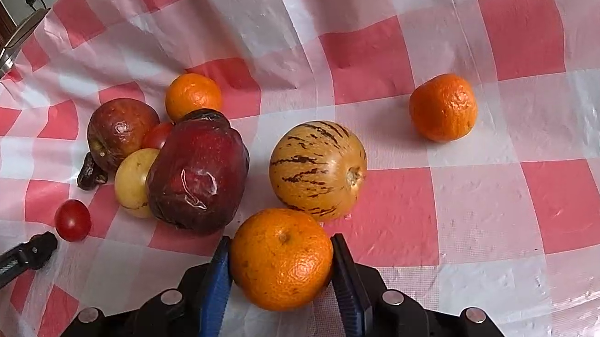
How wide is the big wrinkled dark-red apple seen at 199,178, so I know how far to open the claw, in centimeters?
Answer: 5
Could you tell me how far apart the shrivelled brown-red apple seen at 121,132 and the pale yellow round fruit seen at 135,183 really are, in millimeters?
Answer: 59
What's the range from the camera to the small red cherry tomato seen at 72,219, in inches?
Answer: 7
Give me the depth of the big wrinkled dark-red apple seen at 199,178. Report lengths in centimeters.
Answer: 13
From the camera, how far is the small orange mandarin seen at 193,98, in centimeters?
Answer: 19
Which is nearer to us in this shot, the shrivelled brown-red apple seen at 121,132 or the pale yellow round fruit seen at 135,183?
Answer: pale yellow round fruit
